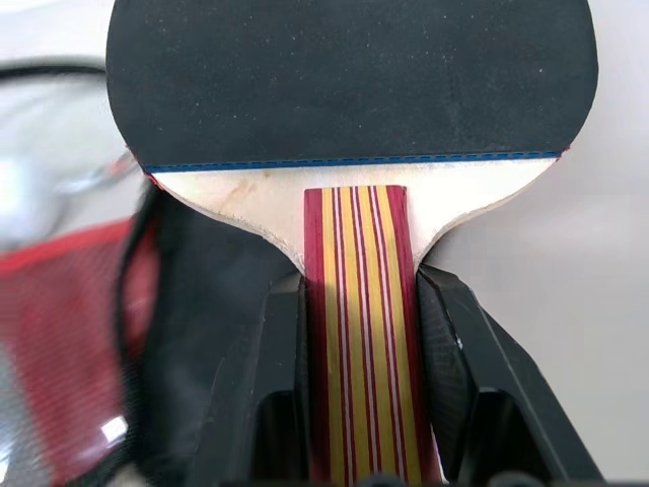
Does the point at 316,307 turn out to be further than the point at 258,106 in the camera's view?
No

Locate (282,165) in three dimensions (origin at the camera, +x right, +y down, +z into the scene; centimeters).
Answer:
(-0.9, -2.0, 10.4)

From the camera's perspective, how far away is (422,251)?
0.311 feet

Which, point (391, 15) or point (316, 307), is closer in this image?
point (316, 307)

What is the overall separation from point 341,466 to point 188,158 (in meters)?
0.081

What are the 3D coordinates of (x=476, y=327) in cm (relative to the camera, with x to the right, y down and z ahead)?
(2.7, 1.4, 6.7)

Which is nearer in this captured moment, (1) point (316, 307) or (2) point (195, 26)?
(1) point (316, 307)

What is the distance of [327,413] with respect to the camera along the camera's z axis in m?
0.075

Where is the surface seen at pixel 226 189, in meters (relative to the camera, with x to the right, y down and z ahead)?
(-0.024, -0.014, 0.103)

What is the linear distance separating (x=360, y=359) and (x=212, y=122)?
0.072 metres

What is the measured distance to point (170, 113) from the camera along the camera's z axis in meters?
0.107

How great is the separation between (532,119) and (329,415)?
0.089 m

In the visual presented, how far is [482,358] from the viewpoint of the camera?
0.063 meters

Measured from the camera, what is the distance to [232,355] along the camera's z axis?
0.220 feet

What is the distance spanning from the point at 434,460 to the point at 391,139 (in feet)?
0.244

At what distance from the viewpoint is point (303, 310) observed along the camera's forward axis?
0.256 ft

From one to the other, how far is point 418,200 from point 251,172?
4.3 cm

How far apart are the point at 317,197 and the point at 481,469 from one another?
6.4 centimetres

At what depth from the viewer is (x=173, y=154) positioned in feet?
0.345

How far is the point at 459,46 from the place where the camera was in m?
0.107

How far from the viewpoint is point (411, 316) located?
82mm
